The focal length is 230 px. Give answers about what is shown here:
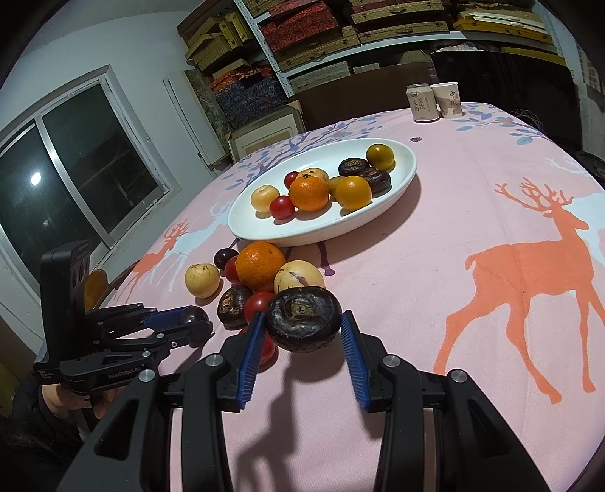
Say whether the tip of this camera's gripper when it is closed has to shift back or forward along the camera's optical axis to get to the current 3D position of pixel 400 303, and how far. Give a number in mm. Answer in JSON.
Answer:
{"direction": "forward", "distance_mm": 23}

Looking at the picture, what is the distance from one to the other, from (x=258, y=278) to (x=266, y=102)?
1659 millimetres

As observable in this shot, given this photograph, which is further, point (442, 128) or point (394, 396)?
point (442, 128)

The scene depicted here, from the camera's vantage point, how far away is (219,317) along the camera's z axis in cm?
19.5

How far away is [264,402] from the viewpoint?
0.14 m

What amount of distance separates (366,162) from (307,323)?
0.808 feet

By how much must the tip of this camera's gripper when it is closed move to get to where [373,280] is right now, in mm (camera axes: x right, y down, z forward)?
(53, -19, 50)

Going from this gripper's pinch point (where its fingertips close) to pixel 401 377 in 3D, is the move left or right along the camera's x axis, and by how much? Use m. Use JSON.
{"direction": "right", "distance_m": 0.032}

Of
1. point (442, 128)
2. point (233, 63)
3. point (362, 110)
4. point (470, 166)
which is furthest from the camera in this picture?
point (233, 63)

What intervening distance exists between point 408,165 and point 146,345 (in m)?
0.32

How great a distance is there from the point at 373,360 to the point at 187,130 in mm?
1799

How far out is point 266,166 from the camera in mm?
549

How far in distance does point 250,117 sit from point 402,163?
1.66m

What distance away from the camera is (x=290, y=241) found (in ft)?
0.70

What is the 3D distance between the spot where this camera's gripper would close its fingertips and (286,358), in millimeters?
48

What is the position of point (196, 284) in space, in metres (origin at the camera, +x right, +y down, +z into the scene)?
(-0.116, 0.028, 0.231)

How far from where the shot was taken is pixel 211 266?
24.7cm

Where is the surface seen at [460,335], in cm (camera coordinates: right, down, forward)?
(9.6, 4.7, 11.4)

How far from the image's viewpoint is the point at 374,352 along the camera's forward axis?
0.281ft

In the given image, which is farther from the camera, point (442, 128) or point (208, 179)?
point (208, 179)

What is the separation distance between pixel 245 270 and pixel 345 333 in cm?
11.5

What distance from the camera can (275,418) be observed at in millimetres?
124

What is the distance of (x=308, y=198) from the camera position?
0.25 meters

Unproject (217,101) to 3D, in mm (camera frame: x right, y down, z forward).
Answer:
(-706, -1268, 1472)

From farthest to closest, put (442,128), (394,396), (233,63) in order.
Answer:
(233,63) > (442,128) > (394,396)

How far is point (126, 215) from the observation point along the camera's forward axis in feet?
3.70

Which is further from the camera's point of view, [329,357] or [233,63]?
[233,63]
